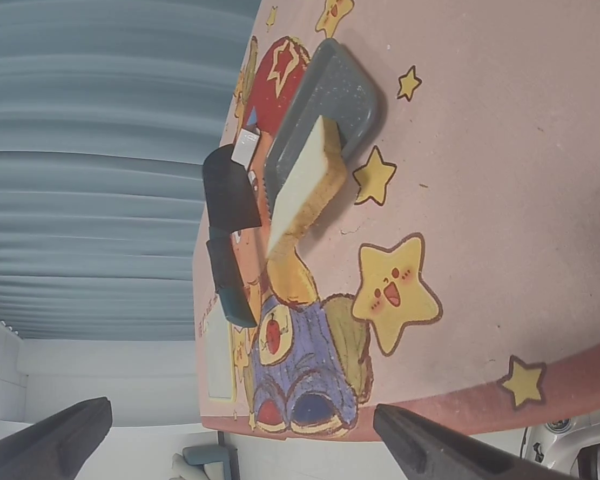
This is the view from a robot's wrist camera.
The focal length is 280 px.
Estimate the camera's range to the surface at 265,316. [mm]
I'd estimate 315 millimeters.
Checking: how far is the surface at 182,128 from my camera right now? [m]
The camera is 1.080 meters from the surface at 182,128.
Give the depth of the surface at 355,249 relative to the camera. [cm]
It's 18.3 centimeters away.
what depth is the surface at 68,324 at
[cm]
Depth: 238.4 centimeters.
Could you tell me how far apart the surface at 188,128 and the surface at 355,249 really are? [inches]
Just about 45.0 inches.
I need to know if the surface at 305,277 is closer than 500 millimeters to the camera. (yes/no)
yes
